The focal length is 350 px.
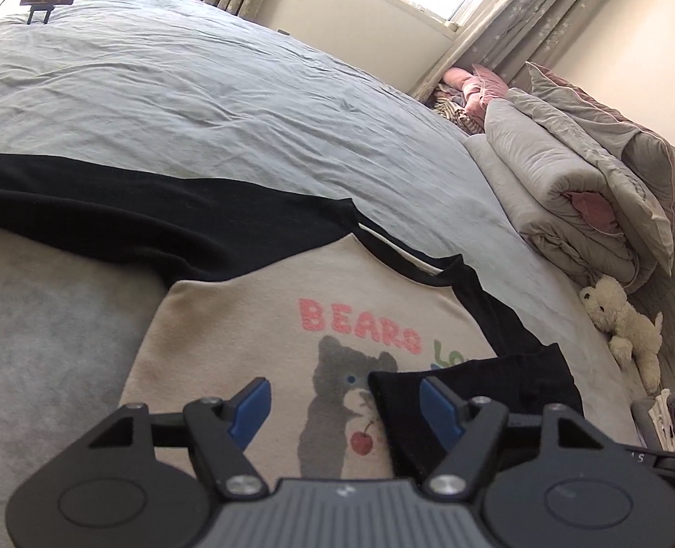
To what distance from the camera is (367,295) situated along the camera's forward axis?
0.965 feet

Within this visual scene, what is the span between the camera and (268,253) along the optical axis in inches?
10.39

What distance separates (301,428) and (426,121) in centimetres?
112.9

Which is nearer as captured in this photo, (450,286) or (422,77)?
(450,286)

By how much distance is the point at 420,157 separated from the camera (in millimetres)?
728

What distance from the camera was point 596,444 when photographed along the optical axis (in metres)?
0.06

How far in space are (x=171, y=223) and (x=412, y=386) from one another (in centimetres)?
21.3

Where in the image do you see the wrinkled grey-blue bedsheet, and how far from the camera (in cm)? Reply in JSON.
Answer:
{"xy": [210, 99], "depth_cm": 42.8}

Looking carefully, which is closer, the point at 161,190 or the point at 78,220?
the point at 78,220

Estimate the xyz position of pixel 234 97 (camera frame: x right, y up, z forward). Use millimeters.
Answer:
(-160, 277, 477)

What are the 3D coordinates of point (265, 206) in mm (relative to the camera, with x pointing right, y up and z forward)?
(-65, 61, 307)

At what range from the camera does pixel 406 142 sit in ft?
2.47

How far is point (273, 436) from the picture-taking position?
173 millimetres

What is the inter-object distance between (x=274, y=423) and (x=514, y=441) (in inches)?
5.30

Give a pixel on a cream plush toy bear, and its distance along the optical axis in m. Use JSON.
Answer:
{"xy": [630, 328], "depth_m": 0.569}

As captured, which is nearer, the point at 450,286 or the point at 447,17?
the point at 450,286

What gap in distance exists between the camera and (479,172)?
936 millimetres

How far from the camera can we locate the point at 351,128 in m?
0.60

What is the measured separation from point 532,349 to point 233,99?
551mm
